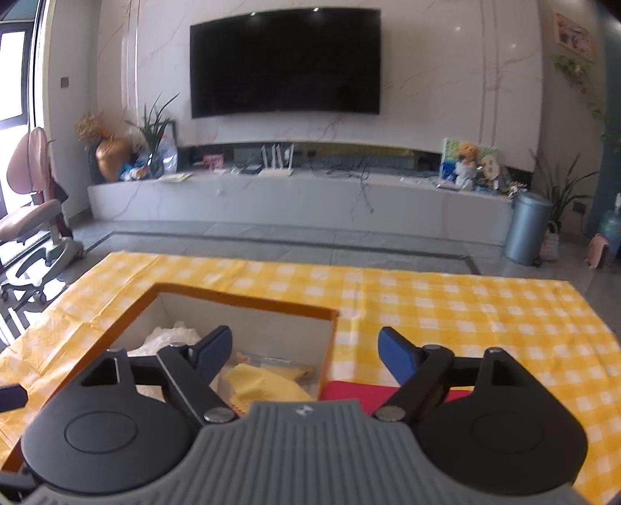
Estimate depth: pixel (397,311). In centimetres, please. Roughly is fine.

about 41 centimetres

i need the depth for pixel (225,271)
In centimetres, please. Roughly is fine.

about 50 centimetres

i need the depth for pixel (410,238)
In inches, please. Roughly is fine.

about 61 inches

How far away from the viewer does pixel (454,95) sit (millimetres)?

about 1354 millimetres

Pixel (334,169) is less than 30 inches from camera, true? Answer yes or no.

no

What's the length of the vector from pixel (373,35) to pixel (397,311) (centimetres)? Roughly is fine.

about 153 centimetres

